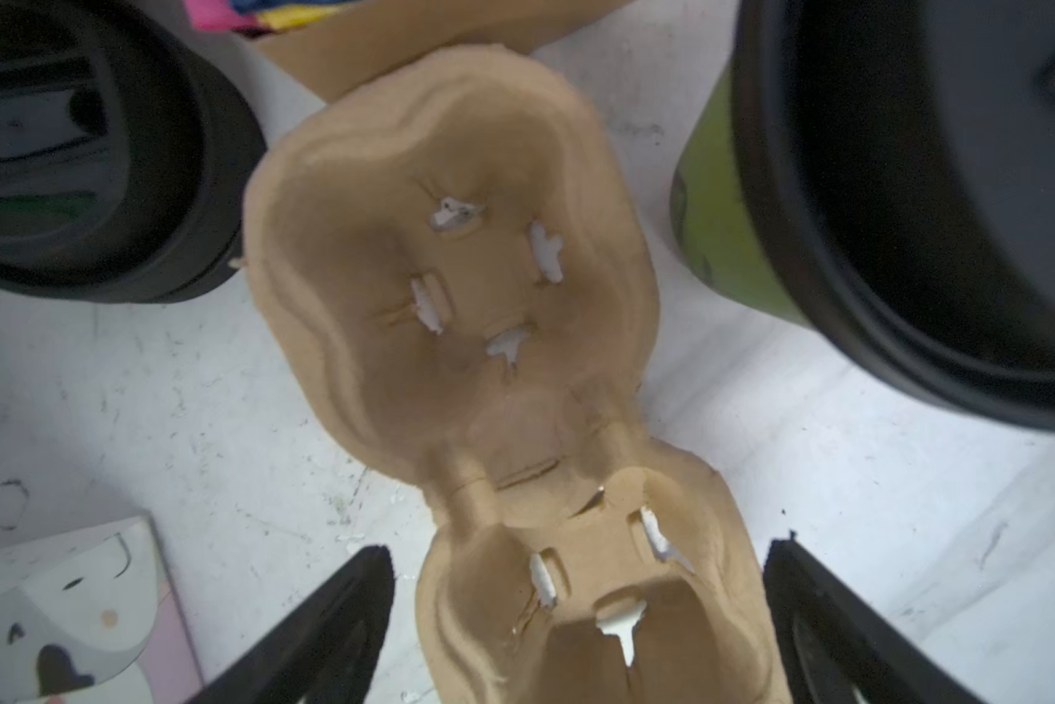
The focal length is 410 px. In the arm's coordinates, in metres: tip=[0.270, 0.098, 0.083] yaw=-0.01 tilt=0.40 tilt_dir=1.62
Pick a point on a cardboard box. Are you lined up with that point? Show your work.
Cardboard box: at (518, 8)
Spot straight below the gripper: (582, 454)
Offset right in the image ≈ -0.019 m
Offset up in the image ≈ 0.139 m
Image right, in the arm's axes = (cos(yaw), sin(yaw)) = (cos(-0.01), sin(-0.01)) = (1.000, -0.010)
Image up, in the arm's axes = (-sin(yaw), cos(yaw)) = (0.010, 1.000)
Move = offset right × image right + offset up × image up = -0.019 × (1.000, -0.010) + 0.139 × (0.010, 1.000) = (-0.018, 0.139) m
Goal = tip + move = (0.270, 0.098) + (-0.018, 0.139) = (0.252, 0.237) m
Distance to move = √((-0.018)² + 0.139²) = 0.140 m
Lined up (within 0.02 m)? 0.140 ≥ 0.02, so no
